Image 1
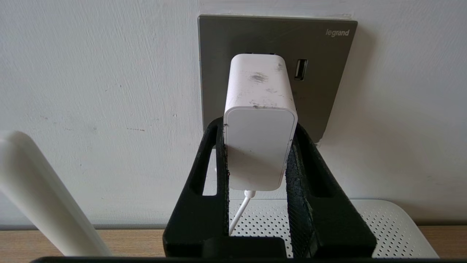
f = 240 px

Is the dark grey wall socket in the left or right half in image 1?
right
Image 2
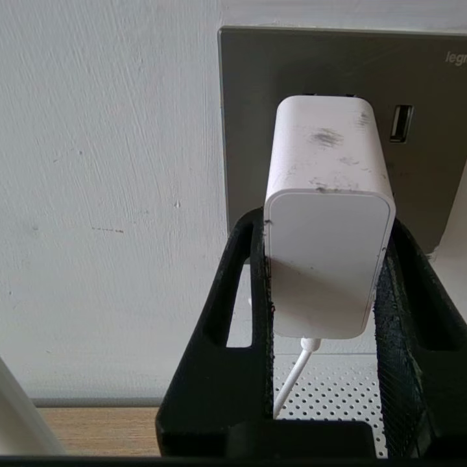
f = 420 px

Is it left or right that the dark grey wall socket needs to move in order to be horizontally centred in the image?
left
